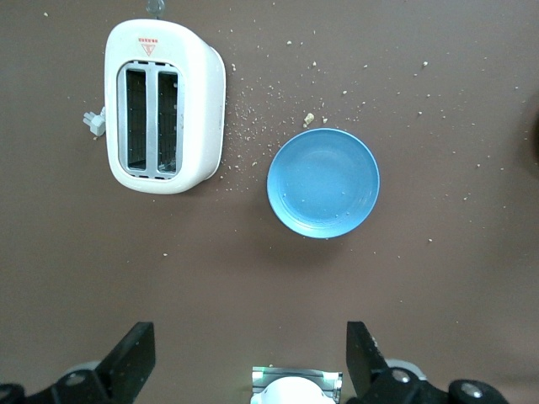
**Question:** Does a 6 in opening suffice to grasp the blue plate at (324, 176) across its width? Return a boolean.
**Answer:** False

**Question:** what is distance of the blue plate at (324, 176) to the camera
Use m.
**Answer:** 0.590 m.

